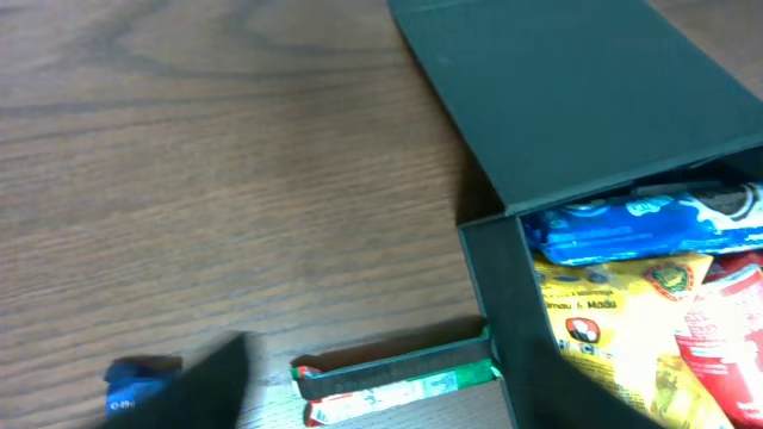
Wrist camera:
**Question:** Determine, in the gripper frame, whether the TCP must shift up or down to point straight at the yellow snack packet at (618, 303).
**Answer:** Down.

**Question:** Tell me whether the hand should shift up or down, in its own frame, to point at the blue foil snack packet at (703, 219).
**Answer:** Down.

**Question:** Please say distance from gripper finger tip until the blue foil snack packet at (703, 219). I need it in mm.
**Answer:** 228 mm.

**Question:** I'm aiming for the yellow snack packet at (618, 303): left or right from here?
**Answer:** Right.

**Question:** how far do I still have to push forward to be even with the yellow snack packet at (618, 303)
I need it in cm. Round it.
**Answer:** 9 cm.

